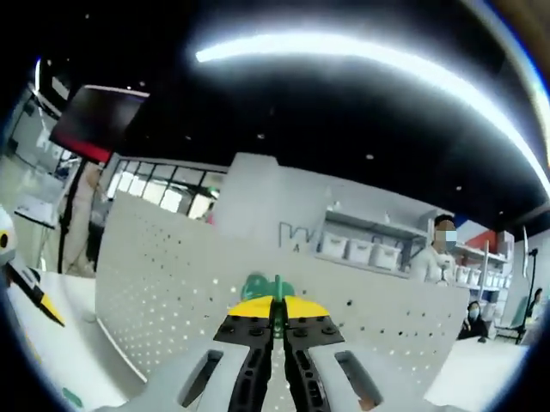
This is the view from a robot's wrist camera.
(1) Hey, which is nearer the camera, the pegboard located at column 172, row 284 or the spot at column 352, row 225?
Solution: the pegboard located at column 172, row 284
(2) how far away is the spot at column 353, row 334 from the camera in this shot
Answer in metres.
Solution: 0.152 metres
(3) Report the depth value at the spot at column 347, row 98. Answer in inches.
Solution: 61.3 inches
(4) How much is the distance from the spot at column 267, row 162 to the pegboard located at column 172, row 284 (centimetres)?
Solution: 286.0 centimetres
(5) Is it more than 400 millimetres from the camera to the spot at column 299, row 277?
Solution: nope
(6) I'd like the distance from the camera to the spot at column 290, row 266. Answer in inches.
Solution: 7.5 inches
